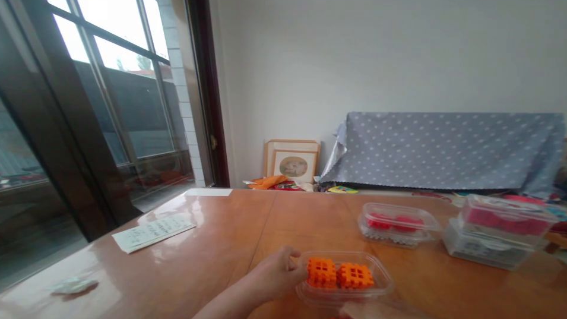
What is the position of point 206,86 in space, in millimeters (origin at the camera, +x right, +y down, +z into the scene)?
(-518, -634, 1378)

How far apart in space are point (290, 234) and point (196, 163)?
137.5 centimetres

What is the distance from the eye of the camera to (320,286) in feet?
1.044

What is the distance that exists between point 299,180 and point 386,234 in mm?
1108

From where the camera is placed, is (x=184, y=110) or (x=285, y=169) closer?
(x=184, y=110)

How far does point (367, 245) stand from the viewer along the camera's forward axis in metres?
0.479

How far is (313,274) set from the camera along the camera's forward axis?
1.052 feet

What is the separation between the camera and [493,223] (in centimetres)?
39.3

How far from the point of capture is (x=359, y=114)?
134.2 centimetres

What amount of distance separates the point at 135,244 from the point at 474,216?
843 millimetres

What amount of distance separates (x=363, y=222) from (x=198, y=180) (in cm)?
157.9

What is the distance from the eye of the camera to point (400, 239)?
48.4cm

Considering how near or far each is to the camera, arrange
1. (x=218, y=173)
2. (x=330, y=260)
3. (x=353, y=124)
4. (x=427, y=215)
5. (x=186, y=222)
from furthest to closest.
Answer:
(x=218, y=173)
(x=353, y=124)
(x=186, y=222)
(x=427, y=215)
(x=330, y=260)

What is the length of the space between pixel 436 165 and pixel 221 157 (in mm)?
1666

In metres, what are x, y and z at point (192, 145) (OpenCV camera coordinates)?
(-0.742, -0.144, 1.571)

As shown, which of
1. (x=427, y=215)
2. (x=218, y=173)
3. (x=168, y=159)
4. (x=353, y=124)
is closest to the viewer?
(x=427, y=215)

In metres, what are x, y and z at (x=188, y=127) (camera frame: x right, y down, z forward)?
(-0.734, -0.317, 1.525)

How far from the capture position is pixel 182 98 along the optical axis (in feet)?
4.764

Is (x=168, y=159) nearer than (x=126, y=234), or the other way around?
(x=126, y=234)

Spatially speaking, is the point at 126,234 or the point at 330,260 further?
the point at 126,234

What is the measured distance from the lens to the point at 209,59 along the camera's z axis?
136.6cm

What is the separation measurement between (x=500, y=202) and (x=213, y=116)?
59.44 inches

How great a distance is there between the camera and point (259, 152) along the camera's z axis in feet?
5.721
